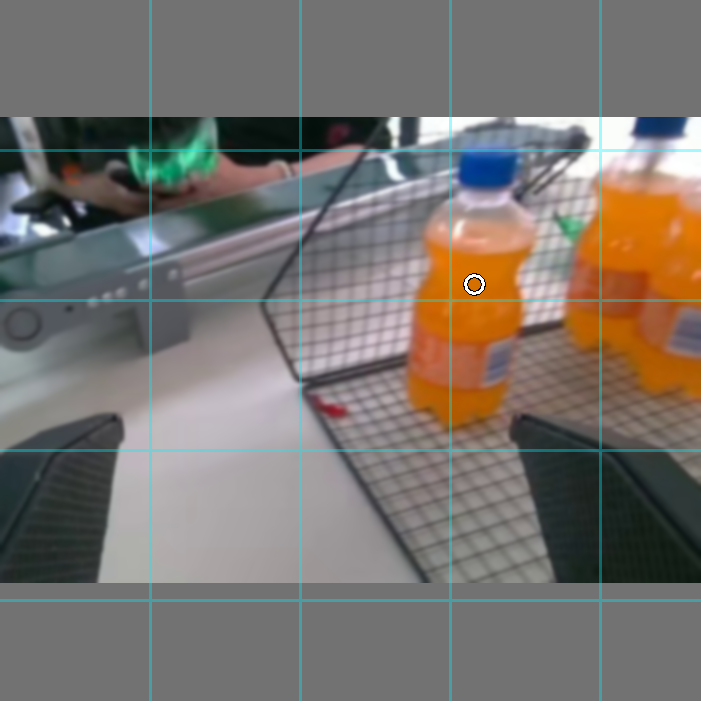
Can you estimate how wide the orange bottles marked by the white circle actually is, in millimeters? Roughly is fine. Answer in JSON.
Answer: {"estimate_mm": 51}
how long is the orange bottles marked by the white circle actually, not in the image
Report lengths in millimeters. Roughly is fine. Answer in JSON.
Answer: {"estimate_mm": 157}
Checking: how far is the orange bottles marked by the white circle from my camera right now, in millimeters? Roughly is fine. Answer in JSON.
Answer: {"estimate_mm": 298}
